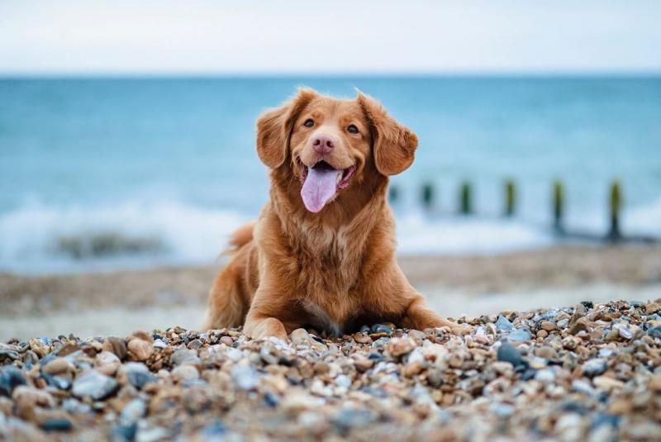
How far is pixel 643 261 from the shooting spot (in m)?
12.9

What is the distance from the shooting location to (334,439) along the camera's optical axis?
8.16 feet

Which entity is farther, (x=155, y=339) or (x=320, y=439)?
(x=155, y=339)

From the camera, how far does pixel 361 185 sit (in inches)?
197

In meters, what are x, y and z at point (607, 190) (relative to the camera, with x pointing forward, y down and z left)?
(22.39, -0.98, -8.85)

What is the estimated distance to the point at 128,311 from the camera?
10406 mm

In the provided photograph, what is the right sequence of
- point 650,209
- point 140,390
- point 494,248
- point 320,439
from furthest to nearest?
point 650,209
point 494,248
point 140,390
point 320,439

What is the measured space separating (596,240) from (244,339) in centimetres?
1326

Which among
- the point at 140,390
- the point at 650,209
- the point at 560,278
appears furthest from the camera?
the point at 650,209

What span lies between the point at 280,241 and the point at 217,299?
134cm

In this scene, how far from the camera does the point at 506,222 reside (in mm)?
18188

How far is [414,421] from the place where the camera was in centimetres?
280

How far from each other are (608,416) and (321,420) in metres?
1.08

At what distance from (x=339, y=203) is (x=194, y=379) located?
1.98 metres

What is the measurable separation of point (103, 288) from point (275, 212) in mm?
7270

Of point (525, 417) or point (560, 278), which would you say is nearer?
point (525, 417)

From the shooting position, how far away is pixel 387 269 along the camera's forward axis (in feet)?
16.8

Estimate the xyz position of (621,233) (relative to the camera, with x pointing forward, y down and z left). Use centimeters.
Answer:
(1639, 29, -681)

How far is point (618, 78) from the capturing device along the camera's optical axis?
79.6 m

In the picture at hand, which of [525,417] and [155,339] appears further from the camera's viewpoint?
[155,339]

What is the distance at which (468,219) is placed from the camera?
18.8 metres

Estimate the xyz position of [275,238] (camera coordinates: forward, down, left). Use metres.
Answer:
(5.10, 0.13, 0.40)

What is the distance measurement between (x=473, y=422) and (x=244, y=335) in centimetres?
241
